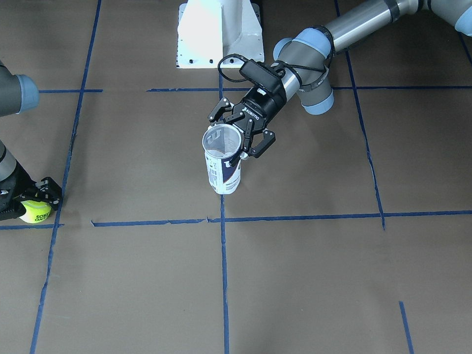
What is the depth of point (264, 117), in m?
0.686
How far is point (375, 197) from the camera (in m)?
0.881
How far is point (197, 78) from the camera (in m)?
1.011
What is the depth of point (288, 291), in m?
0.775
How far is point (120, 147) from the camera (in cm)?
90.7
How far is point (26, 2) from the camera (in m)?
1.102
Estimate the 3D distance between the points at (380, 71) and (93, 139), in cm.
87.3
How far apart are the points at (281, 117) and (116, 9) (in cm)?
66.5
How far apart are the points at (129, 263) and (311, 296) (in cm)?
42.4
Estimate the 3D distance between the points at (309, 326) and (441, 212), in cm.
45.3
